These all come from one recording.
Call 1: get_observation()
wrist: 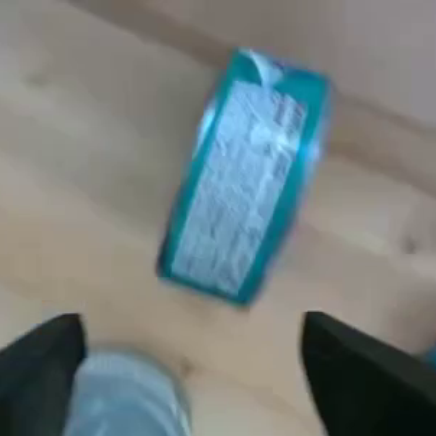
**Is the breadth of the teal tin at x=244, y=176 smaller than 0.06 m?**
yes

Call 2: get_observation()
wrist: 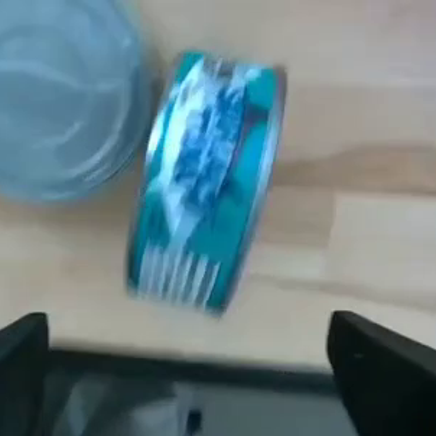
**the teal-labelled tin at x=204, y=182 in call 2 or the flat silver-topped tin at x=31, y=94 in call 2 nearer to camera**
the teal-labelled tin

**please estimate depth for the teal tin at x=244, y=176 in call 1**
approximately 0.125 m

